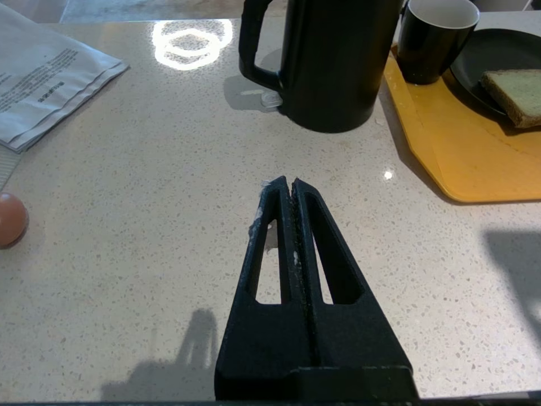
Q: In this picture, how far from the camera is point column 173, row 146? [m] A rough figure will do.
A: 0.48 m
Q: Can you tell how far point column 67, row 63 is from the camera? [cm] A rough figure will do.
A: 55 cm
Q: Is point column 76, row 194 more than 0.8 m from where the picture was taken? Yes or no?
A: No
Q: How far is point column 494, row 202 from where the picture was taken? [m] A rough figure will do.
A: 0.45 m
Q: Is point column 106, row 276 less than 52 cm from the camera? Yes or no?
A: Yes
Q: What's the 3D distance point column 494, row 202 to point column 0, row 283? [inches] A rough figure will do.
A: 22 in
